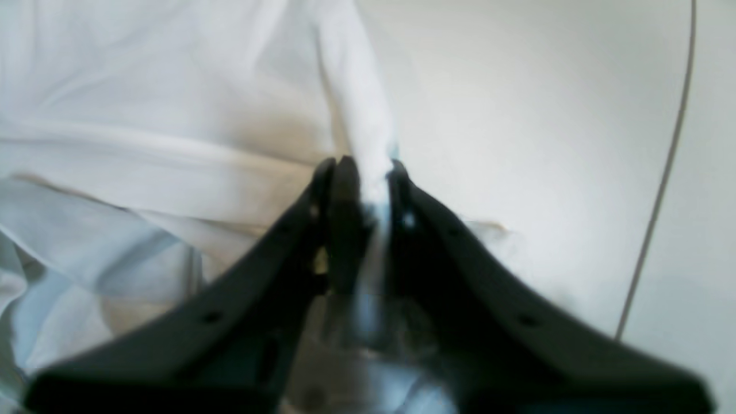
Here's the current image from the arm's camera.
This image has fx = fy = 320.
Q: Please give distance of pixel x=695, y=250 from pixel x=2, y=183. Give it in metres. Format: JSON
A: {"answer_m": 0.26}
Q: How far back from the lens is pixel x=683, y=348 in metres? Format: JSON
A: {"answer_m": 0.11}
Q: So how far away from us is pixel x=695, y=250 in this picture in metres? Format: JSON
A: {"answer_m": 0.10}
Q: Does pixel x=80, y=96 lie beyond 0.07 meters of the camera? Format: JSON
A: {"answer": true}
